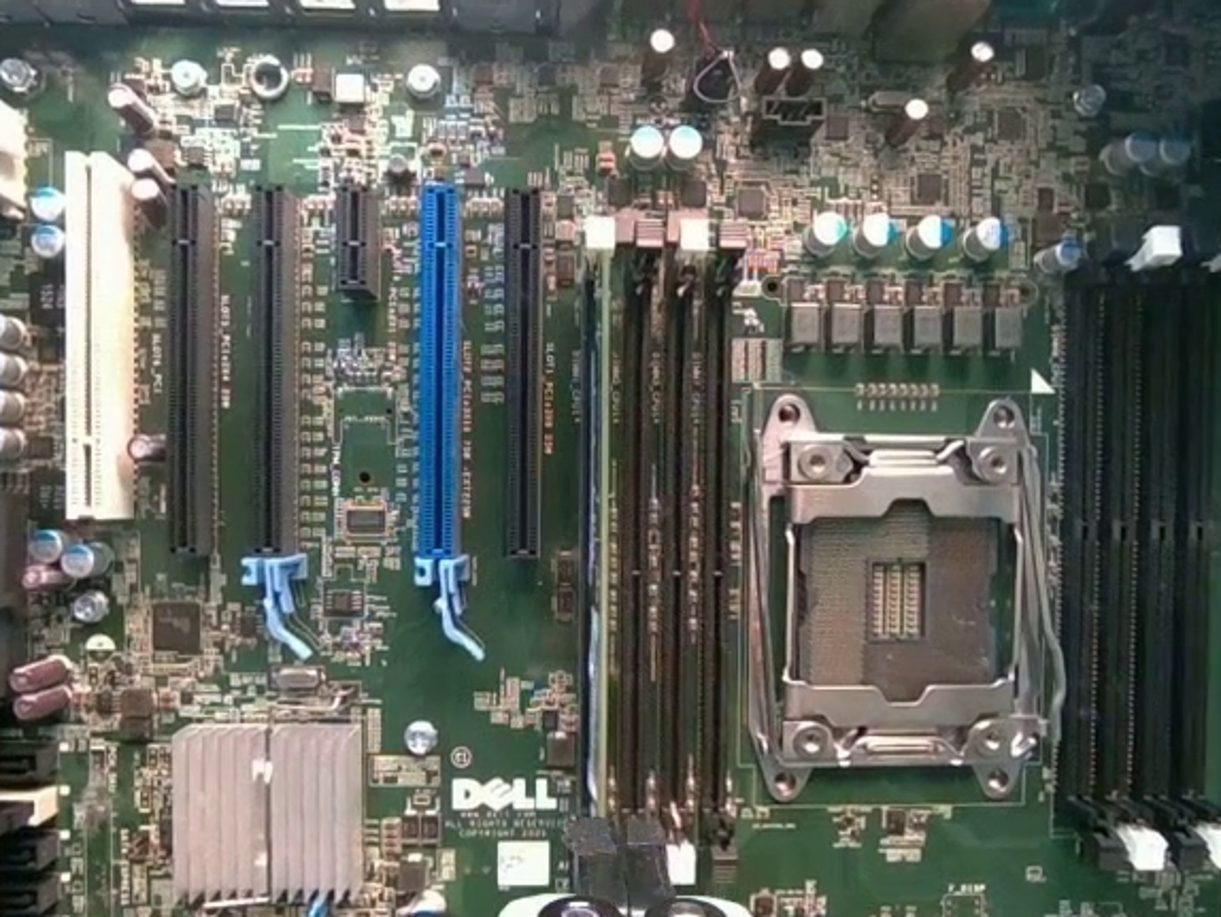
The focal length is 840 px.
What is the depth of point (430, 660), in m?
0.212
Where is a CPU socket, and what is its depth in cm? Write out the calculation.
Pixel: (902, 639)
Edge pixels: (902, 438), (905, 765)
Size in pixels = √((905 - 902)² + (765 - 438)²) = 327 px
Physical size ≈ 8.3 cm
Distance = focal length · physical size / size in pixels = 840 · 8.3 / 327 = 21.3 cm
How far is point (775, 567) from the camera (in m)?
0.212
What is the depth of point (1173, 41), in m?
0.215
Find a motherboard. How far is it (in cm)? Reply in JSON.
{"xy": [690, 424], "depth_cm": 21.1}
